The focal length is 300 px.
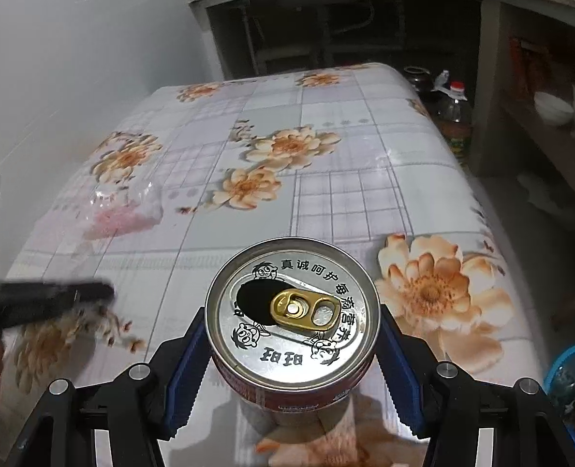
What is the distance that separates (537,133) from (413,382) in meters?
0.846

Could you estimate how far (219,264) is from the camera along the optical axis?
239mm

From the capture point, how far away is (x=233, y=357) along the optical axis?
0.087 m

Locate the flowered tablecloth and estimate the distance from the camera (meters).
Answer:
(336, 192), 0.276 meters

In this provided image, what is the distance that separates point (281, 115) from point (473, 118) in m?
0.839

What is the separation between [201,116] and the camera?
0.482m

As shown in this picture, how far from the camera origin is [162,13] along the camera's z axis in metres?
0.663

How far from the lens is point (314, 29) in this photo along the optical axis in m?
1.137

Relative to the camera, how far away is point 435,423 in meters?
0.055

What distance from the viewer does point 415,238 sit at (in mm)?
219

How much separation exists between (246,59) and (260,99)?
1.029 m

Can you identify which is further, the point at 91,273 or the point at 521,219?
the point at 521,219

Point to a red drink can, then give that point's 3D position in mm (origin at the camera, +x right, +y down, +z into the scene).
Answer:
(292, 303), at (2, 23, 98)

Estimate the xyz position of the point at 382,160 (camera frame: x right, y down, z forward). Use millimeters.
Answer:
(100, -78, 299)

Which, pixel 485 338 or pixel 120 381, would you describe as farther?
pixel 485 338

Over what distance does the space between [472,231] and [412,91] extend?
1.232ft

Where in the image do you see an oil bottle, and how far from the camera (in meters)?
[456,114], 0.796 meters

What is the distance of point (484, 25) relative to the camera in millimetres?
605

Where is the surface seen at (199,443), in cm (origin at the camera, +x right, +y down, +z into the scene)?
(-5.5, 12.7, 14.2)

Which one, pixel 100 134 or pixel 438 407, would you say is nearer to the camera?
pixel 438 407
